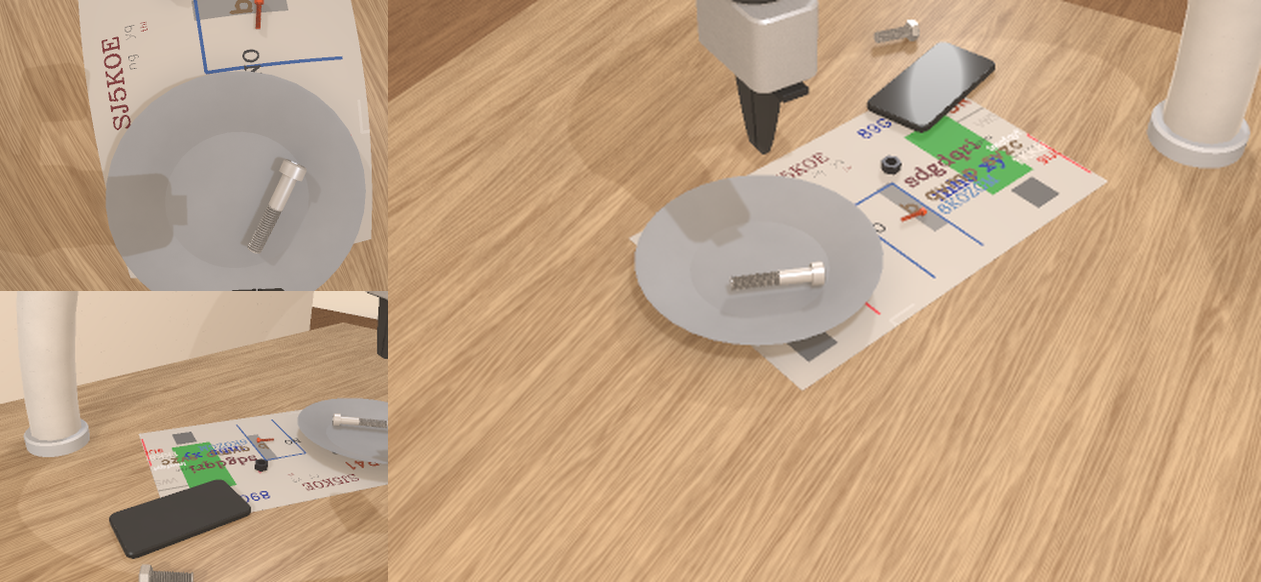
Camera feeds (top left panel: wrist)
pixel (288, 19) z-depth: 8 inches
pixel (113, 98) z-depth: 9 inches
pixel (266, 40) to the plate @ (224, 187) dist: 5 inches
the bolt @ (276, 203) camera depth: 8 inches
distance from pixel (0, 113) to pixel (359, 112): 12 inches
depth of the plate @ (224, 187): 9 inches
the bolt @ (276, 203) to pixel (120, 107) dist: 5 inches
